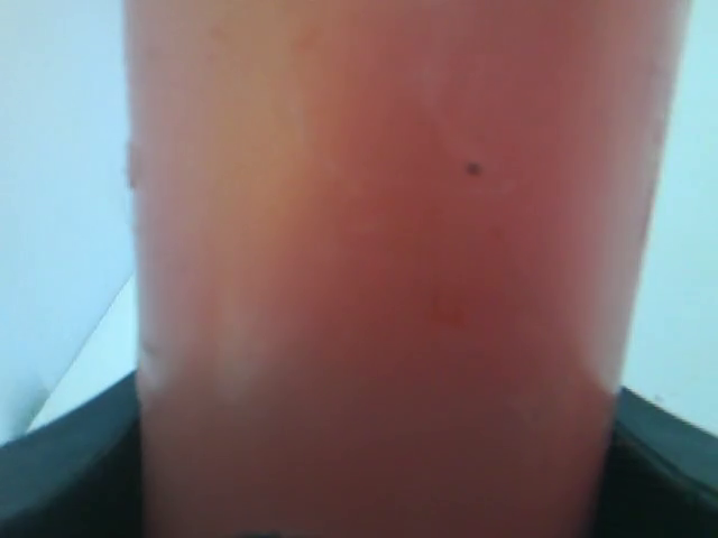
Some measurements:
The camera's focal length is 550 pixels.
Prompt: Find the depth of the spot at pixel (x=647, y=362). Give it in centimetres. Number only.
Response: 20.0

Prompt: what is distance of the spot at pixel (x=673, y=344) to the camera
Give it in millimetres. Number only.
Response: 196

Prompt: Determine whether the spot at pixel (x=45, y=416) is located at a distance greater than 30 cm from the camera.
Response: Yes

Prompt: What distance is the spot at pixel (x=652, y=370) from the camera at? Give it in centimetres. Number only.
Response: 19.9

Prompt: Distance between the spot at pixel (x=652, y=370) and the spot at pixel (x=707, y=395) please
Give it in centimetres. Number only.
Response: 1.8

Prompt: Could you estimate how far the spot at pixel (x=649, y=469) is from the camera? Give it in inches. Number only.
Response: 2.9

